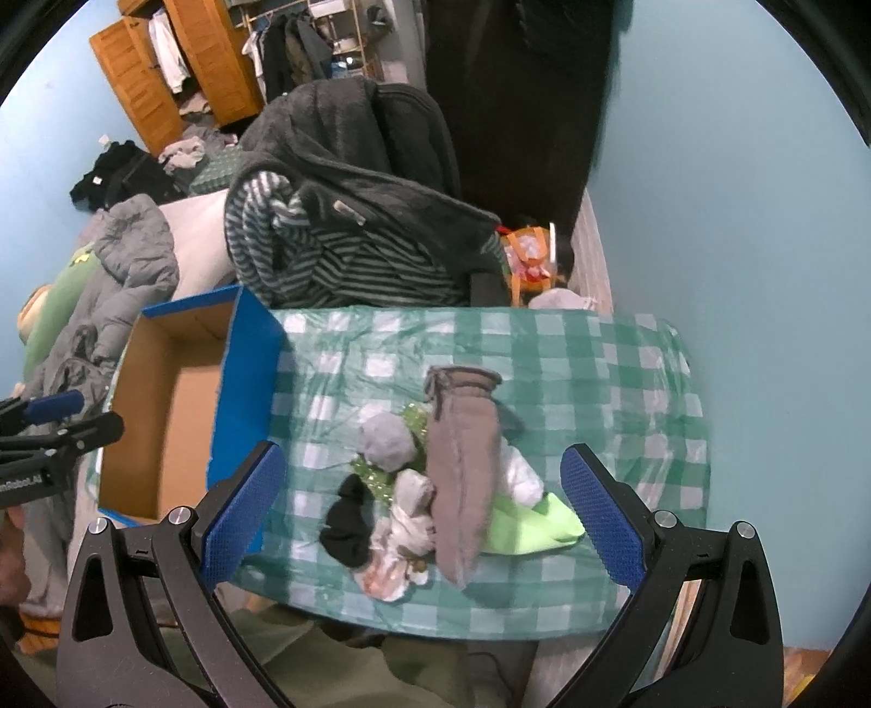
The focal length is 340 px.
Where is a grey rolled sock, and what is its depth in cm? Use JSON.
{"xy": [384, 441], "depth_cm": 31.4}
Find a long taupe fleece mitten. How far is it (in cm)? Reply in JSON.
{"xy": [463, 468], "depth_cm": 26.3}
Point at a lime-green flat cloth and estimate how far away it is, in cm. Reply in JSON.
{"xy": [534, 525], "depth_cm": 28.7}
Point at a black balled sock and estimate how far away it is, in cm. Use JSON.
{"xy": [345, 523], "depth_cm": 30.2}
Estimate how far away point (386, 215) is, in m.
0.510
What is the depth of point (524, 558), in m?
0.288
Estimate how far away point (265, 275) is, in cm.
59.7
